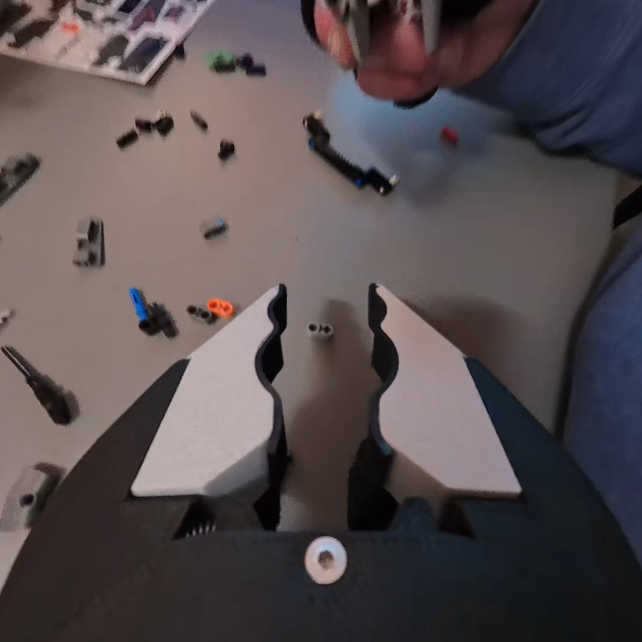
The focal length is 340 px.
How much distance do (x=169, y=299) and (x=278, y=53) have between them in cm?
24.6

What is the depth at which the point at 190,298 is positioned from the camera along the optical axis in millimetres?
208

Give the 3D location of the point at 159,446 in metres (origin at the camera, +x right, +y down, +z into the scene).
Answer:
(-0.033, 0.025, 0.070)

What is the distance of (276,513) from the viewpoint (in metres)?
0.166

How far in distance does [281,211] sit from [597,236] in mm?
231

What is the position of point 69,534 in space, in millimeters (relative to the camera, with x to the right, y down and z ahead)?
(-41, 35, 56)

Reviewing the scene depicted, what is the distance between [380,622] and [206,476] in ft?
0.122

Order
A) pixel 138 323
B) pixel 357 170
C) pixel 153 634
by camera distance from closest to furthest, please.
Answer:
1. pixel 153 634
2. pixel 138 323
3. pixel 357 170

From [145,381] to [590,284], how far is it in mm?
289

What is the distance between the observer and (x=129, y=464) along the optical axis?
6.7 centimetres

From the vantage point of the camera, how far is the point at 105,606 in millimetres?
45

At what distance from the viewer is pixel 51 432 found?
0.575 ft

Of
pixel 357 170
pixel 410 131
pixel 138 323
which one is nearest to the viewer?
pixel 138 323

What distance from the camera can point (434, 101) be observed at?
0.290 m

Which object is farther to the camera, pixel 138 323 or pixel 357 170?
pixel 357 170

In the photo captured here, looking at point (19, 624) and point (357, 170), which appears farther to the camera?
point (357, 170)

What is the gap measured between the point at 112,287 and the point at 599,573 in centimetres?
23.6

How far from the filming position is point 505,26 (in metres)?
0.194

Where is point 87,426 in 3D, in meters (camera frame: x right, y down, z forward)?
(-0.120, 0.054, 0.177)

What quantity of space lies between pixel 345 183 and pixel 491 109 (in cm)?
15.8

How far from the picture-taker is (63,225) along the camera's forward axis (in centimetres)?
22.1

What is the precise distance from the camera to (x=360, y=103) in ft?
0.931
